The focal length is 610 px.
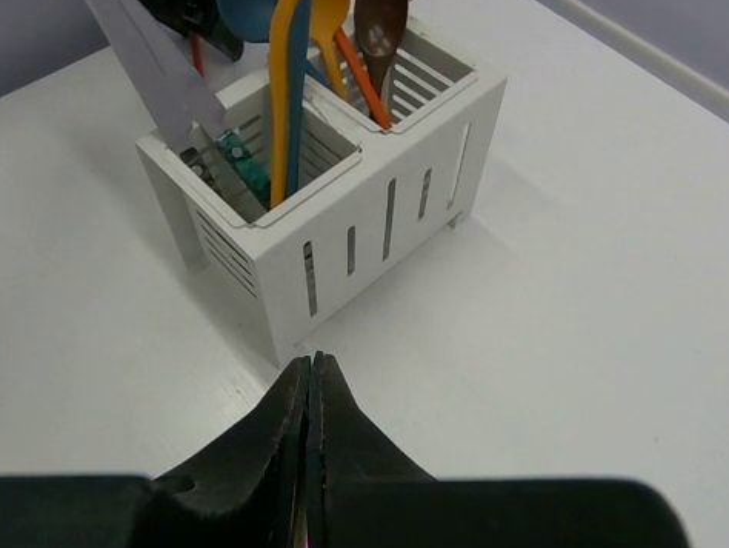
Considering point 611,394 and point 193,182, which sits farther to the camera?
point 611,394

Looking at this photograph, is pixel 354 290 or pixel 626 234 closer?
pixel 354 290

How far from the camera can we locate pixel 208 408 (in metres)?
0.379

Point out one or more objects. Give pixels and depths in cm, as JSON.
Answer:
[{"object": "leaning knife", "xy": [154, 57], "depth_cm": 30.7}, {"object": "white slatted caddy", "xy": [363, 247], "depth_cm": 36.3}]

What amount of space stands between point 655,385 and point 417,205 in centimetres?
19.3

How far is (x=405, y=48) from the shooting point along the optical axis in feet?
1.275

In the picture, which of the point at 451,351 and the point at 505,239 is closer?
the point at 451,351

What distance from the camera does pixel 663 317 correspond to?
1.388ft

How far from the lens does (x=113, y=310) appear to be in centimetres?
41.5

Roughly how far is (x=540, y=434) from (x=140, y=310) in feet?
0.909

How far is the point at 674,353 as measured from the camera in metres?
0.409

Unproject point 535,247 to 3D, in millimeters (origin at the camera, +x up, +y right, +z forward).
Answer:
(20, 125, 452)

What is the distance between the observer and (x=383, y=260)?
40.2 cm

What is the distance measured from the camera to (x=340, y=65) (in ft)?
1.246

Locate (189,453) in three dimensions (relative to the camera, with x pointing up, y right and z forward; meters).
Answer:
(-0.110, -0.107, 0.363)

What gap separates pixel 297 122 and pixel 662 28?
0.420 m

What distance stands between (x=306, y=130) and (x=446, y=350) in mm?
168

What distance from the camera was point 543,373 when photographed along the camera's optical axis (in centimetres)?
39.9
